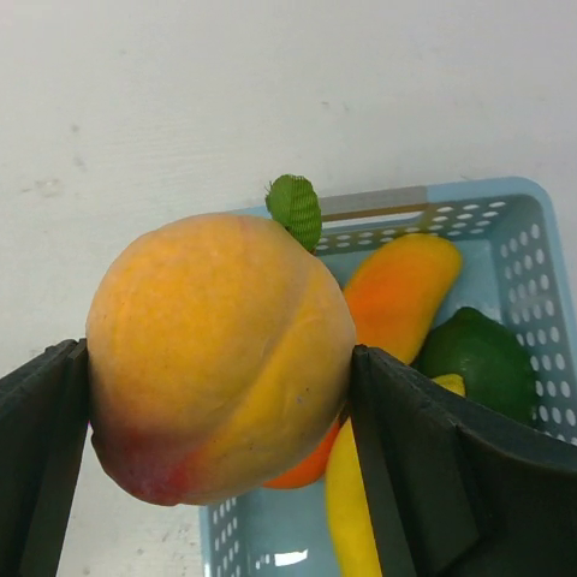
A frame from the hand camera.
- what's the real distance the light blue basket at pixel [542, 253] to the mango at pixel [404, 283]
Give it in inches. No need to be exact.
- About 3 in apart.
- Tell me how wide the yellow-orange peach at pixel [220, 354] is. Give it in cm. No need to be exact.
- 7 cm or so.
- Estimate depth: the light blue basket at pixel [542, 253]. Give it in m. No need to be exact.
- Depth: 0.29 m.
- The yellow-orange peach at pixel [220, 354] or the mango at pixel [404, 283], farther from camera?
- The mango is more distant.
